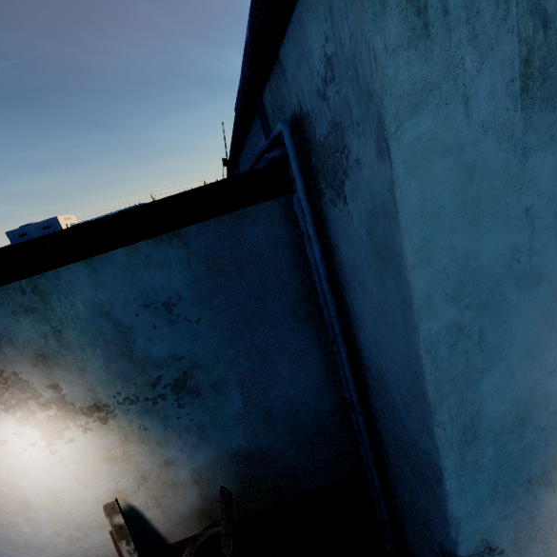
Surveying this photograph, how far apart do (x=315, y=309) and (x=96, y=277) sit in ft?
6.33

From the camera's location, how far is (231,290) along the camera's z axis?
272 centimetres

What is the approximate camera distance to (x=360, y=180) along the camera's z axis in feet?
4.40

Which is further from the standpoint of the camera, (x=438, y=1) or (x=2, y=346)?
(x=2, y=346)

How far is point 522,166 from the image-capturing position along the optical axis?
45.9 inches

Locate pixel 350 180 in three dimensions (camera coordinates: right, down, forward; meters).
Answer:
(0.33, -0.45, 1.43)

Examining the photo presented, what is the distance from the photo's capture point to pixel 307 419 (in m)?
3.17

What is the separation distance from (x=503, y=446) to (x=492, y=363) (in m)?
0.49

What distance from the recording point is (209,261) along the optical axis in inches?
103

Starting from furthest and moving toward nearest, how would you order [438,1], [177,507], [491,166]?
[177,507]
[491,166]
[438,1]

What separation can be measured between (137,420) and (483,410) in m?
2.80

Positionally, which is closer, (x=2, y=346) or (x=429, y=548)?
(x=429, y=548)

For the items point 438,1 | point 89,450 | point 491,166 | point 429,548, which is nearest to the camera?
point 438,1

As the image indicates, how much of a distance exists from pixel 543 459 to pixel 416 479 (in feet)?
2.22

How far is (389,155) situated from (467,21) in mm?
459

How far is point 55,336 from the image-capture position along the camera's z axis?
8.31ft

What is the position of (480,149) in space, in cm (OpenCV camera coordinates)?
(72, -46, 112)

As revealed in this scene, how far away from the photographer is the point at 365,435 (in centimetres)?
239

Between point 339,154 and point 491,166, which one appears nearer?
point 491,166

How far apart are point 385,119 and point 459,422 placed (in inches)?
52.6

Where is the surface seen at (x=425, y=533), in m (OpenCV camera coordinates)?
(1.02, 1.77, 2.09)

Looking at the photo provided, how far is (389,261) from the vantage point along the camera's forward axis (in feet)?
4.32

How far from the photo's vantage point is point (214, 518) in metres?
3.26
